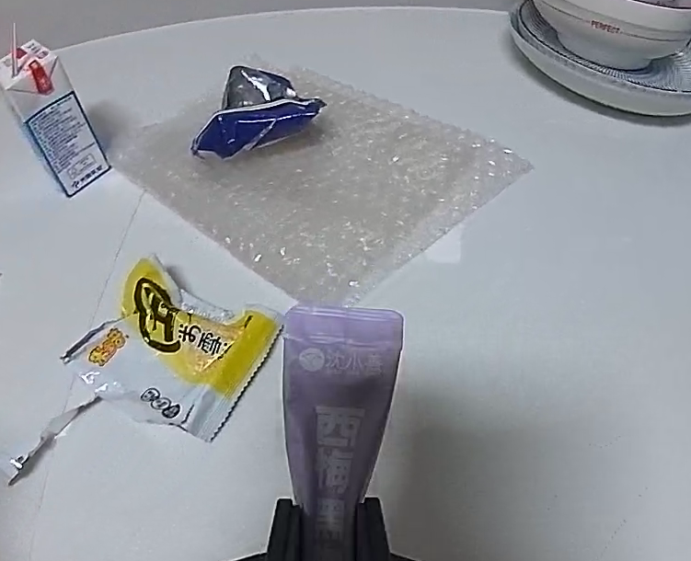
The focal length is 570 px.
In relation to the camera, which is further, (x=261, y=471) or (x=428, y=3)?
(x=428, y=3)

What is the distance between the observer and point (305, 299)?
0.307m

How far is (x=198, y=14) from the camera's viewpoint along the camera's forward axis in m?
0.547

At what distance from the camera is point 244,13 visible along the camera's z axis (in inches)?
21.52

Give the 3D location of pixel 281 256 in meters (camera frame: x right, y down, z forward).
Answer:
(-0.037, -0.014, 0.328)

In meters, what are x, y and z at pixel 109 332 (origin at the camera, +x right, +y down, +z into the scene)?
(-0.126, 0.025, 0.285)

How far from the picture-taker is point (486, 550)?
21.9 cm

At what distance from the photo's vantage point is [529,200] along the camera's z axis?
34.6 cm

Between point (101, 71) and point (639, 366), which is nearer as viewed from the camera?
point (639, 366)

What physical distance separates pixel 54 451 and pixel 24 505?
0.113 ft

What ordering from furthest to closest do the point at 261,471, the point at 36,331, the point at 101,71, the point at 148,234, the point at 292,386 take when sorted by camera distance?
1. the point at 101,71
2. the point at 148,234
3. the point at 36,331
4. the point at 261,471
5. the point at 292,386

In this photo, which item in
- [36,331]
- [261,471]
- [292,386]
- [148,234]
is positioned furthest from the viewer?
[148,234]

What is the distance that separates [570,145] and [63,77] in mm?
351

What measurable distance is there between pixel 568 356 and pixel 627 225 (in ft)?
0.371

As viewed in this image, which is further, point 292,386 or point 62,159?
point 62,159

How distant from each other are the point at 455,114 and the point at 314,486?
13.65 inches

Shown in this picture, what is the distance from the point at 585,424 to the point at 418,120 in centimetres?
24.5

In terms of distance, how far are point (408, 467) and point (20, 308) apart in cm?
26.5

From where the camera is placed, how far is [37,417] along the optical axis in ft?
0.911

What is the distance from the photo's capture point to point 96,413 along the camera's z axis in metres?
0.276

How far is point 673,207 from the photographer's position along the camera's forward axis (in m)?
0.339

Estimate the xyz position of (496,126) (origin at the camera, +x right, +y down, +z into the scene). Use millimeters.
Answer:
(109, -115, 395)

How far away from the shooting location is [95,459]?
0.850 ft
